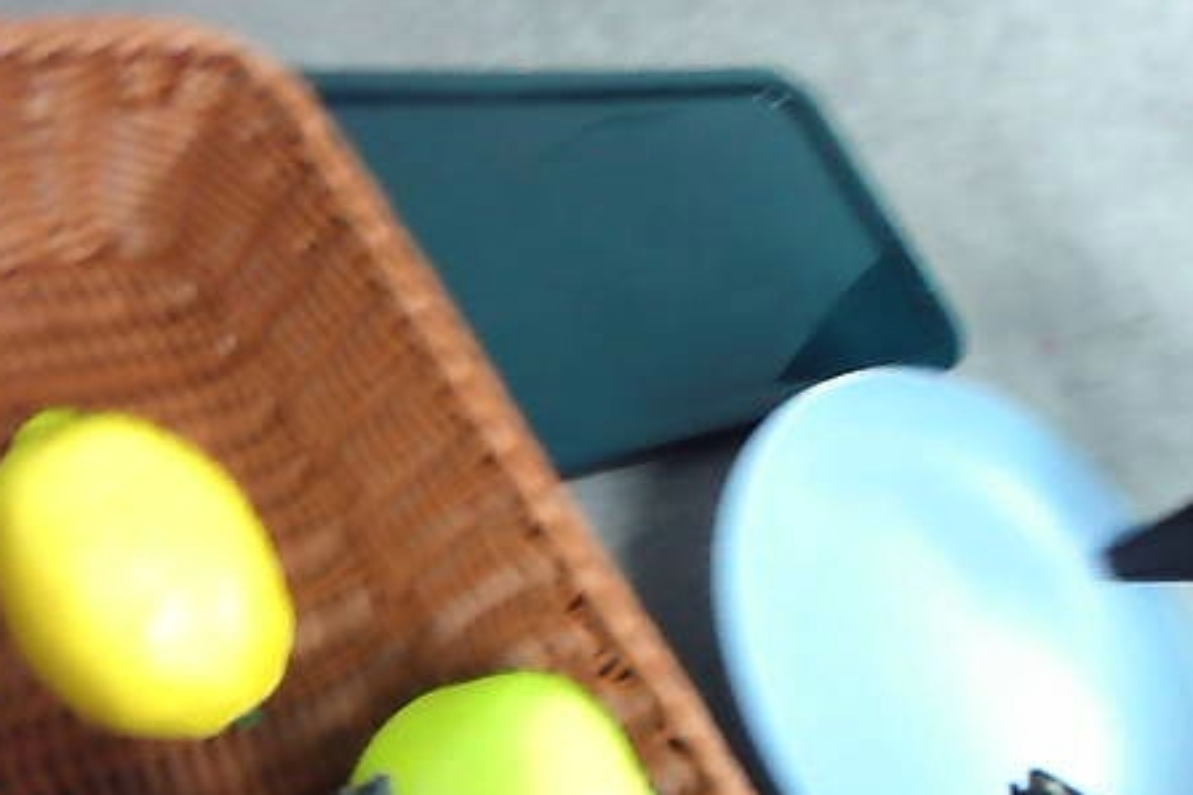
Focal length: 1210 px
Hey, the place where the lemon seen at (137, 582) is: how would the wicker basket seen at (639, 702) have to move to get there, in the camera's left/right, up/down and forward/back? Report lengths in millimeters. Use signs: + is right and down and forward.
-98, -30, -52
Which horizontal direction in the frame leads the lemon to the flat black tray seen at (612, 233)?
right
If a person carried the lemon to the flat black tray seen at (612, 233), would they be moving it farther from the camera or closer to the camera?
farther
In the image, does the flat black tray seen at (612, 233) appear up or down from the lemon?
up
